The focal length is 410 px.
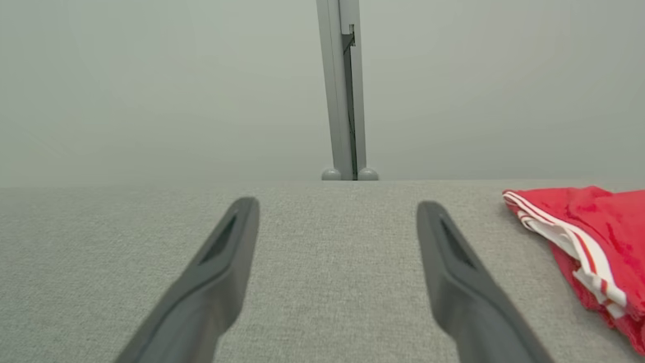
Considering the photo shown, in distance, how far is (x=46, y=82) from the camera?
0.814 metres

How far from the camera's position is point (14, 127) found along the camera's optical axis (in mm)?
882

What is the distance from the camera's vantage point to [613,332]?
23.5cm

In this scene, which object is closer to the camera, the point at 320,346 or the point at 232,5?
the point at 320,346

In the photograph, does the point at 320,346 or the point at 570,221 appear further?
the point at 570,221

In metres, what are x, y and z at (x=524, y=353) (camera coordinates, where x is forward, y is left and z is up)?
(0.063, -0.033, -0.028)

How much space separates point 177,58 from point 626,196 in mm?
702

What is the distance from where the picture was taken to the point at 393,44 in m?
0.646

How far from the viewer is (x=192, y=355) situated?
2.67 inches

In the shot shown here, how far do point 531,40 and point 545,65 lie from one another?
1.85 inches

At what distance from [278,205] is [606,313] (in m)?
0.298

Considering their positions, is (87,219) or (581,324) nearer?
(581,324)

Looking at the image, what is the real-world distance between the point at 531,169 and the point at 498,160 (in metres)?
0.061

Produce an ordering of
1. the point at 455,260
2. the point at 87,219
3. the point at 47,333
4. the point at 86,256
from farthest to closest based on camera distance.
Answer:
the point at 87,219
the point at 86,256
the point at 47,333
the point at 455,260

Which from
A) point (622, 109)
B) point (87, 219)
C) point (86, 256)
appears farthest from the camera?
point (622, 109)

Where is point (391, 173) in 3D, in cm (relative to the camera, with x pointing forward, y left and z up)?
(75.7, -13.1, 1.7)

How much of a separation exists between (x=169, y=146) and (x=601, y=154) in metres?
0.802

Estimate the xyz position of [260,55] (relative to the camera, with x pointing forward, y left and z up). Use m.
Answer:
(0.701, 0.106, 0.218)

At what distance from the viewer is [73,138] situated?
864mm

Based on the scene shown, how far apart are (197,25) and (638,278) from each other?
0.701 metres

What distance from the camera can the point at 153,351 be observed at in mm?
66

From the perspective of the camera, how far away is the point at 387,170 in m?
0.755

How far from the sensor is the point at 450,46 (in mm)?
629
